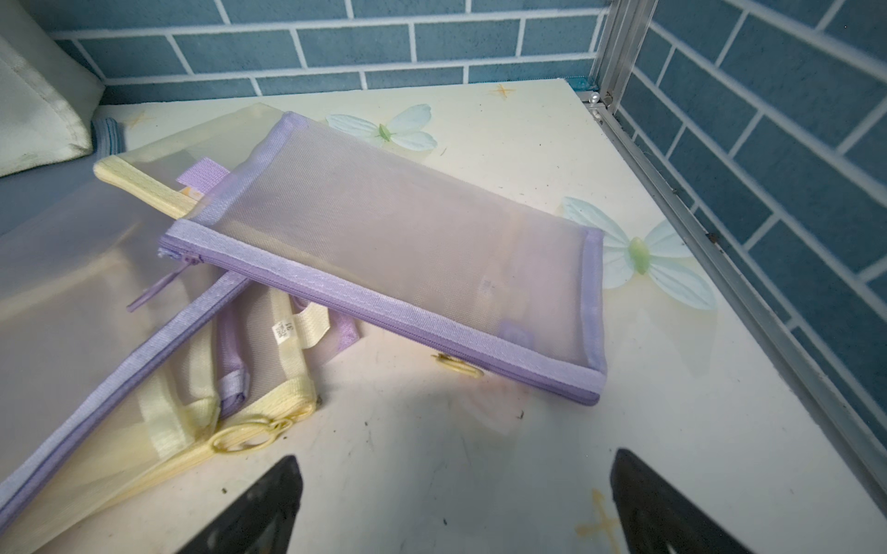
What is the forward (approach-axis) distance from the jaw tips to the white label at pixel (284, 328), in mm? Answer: Around 78 mm to go.
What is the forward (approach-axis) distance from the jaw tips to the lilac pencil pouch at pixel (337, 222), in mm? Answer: Around 115 mm to go.
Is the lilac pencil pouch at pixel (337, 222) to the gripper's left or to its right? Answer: Going by the photo, left.
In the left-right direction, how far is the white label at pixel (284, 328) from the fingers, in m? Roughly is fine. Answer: About 0.09 m left.
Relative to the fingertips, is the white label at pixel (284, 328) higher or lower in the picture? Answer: The white label at pixel (284, 328) is higher in the picture.
